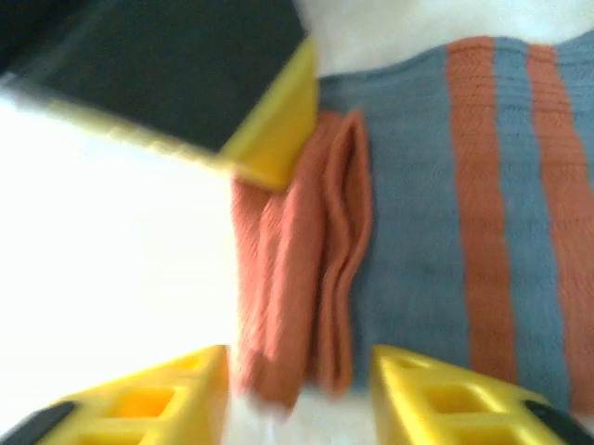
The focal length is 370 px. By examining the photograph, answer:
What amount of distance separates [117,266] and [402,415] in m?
0.119

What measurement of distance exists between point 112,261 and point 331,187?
97mm

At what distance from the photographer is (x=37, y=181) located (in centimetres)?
16.5

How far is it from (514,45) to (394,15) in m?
0.037

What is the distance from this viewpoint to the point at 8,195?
0.171 meters

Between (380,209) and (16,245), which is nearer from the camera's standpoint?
(380,209)

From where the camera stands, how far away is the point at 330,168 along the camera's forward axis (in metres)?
0.104

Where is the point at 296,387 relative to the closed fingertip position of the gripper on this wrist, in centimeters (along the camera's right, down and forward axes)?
(-0.1, 0.8, 0.5)

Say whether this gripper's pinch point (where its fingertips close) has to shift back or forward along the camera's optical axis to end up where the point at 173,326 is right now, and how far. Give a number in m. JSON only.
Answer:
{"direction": "forward", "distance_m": 0.039}

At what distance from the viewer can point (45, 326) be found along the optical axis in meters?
0.155

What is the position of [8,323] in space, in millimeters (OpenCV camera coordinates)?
(-130, 44, 163)

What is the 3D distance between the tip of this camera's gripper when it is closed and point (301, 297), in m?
0.017

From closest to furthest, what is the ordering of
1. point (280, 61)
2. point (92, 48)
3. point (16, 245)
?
point (92, 48) < point (280, 61) < point (16, 245)

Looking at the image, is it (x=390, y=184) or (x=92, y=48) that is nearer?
(x=92, y=48)

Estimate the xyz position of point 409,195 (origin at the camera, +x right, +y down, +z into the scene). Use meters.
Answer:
(0.032, -0.009, 0.103)

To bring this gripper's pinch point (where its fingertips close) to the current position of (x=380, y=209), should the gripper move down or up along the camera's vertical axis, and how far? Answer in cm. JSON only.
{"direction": "up", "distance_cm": 4.0}

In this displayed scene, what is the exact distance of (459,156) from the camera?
0.100 meters

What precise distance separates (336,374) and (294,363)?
0.042ft

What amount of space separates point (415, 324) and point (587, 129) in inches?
2.62

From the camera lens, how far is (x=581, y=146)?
3.62 inches

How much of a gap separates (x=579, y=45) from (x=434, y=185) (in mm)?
52

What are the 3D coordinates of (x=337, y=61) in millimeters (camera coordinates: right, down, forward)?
(13, -55, 120)

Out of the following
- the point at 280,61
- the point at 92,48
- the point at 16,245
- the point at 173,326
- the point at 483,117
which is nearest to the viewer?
the point at 92,48

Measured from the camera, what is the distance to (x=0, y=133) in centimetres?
17.8

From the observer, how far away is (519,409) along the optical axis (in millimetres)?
63

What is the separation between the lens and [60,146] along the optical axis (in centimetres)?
16.2
